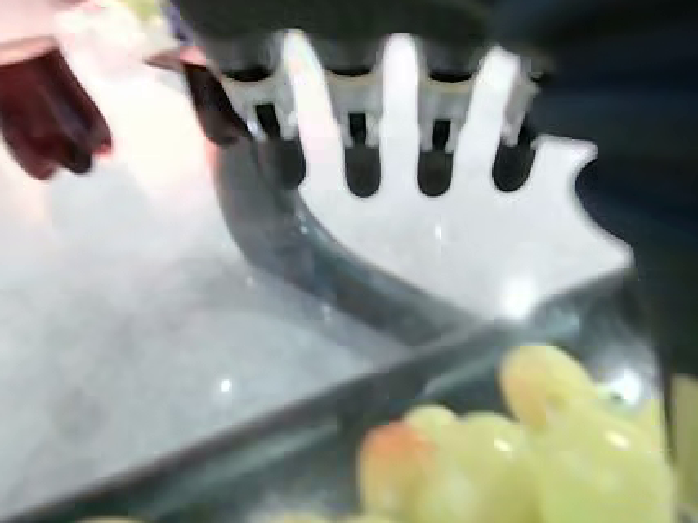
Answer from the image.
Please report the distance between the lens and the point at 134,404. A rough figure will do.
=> 20 cm.
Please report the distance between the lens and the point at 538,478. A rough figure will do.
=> 10 cm.
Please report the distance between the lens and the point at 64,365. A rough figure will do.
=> 23 cm.
